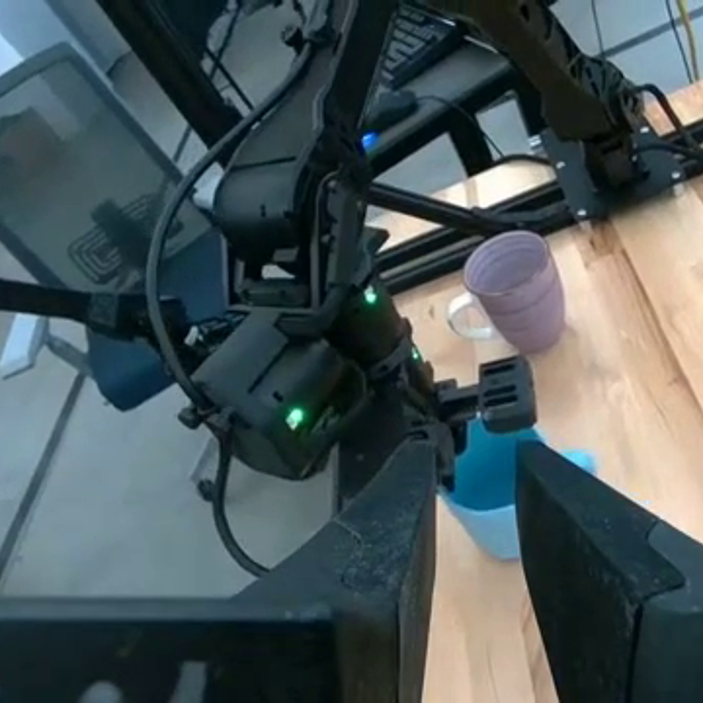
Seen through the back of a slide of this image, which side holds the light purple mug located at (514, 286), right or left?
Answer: left
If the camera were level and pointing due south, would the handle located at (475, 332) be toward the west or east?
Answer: west
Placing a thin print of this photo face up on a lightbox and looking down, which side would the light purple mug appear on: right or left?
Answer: right
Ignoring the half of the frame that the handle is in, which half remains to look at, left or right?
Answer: left
